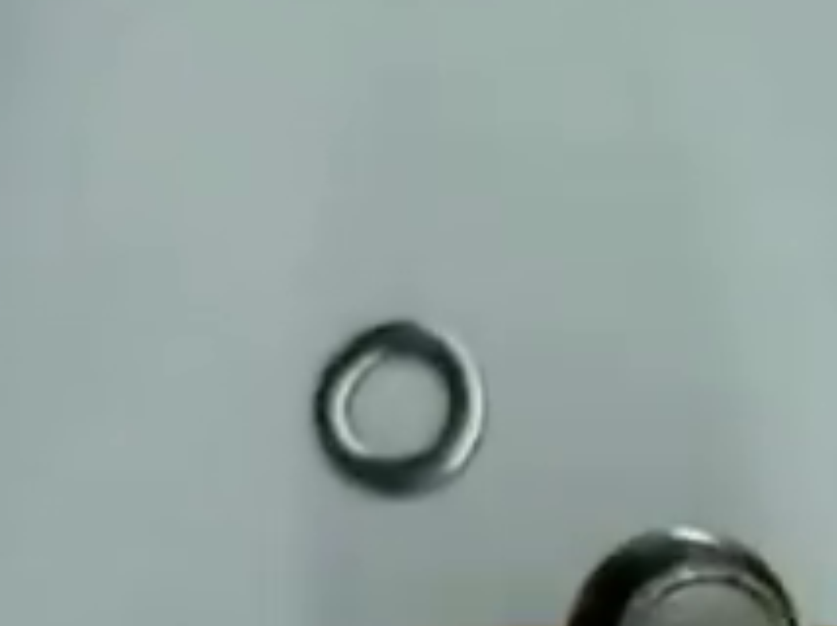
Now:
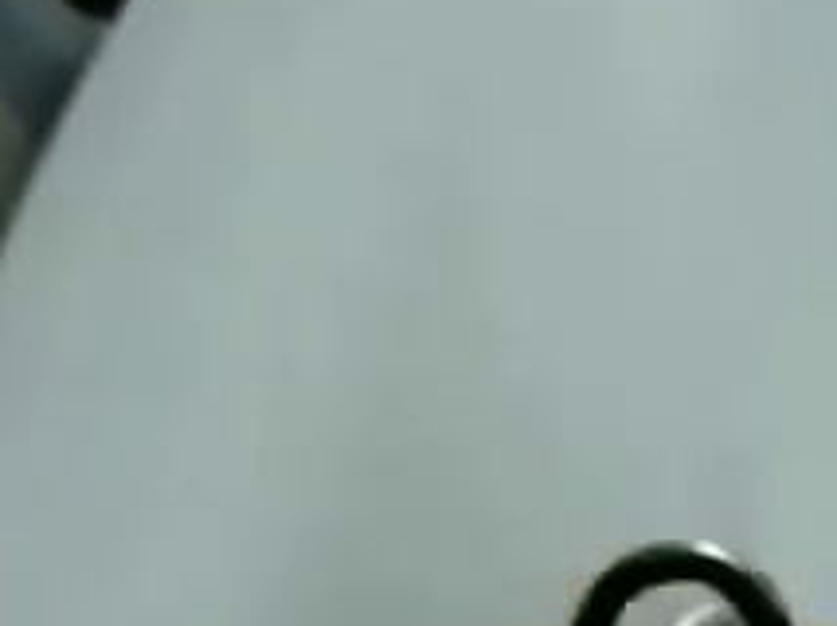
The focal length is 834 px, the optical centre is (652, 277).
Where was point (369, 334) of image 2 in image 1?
[181, 283]
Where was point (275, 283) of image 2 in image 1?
[77, 255]
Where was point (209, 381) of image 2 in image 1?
[24, 389]
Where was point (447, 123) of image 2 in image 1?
[245, 21]
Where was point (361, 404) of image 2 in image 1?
[183, 370]
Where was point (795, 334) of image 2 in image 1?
[708, 152]
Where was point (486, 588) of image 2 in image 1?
[368, 570]
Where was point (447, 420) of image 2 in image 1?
[283, 364]
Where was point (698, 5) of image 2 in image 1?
out of view
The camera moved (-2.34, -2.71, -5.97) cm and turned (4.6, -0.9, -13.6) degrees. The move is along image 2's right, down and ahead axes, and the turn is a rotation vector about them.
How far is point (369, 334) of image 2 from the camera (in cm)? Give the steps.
Match in image 1: (181, 283)
Lens distortion: too large to triangulate
Estimated depth ~ 23.5 cm
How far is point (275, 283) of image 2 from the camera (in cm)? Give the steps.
Match in image 1: (77, 255)
Lens distortion: too large to triangulate
Estimated depth ~ 23.8 cm
